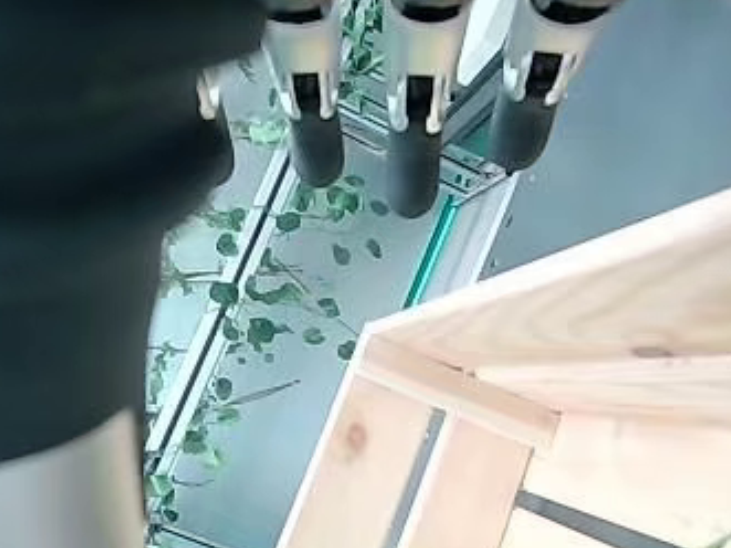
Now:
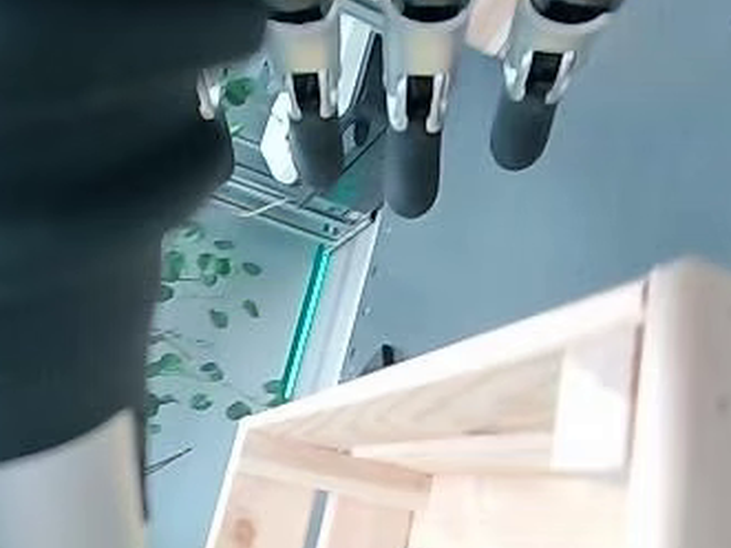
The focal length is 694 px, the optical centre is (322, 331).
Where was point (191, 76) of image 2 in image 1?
on the gripper
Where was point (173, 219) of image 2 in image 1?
on the gripper
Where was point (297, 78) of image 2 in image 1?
on the gripper
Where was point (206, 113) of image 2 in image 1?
on the gripper
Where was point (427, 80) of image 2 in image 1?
on the gripper
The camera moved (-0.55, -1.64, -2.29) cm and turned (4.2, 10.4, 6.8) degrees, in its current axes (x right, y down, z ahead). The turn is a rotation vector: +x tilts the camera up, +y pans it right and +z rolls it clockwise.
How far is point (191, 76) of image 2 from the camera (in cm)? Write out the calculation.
In image 1: it moves with the camera, so can't triangulate
Estimated depth ~ 5.8 cm
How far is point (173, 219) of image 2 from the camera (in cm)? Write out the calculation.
In image 1: it moves with the camera, so can't triangulate
Estimated depth ~ 6.2 cm
